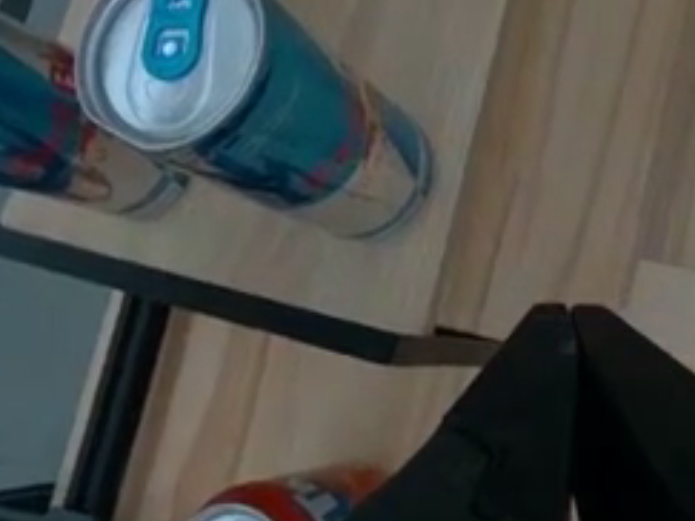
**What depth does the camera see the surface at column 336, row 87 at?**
Around 25.5 cm.

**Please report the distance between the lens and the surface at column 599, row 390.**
Depth: 8.1 cm.

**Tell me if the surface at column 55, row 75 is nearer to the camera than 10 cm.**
nope

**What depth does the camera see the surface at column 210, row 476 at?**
Somewhere near 52.7 cm.

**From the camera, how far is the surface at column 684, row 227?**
Looks like 43.9 cm.

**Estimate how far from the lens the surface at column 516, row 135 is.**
Estimated at 48.0 cm.

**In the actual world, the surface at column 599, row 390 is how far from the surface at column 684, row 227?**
~38.7 cm

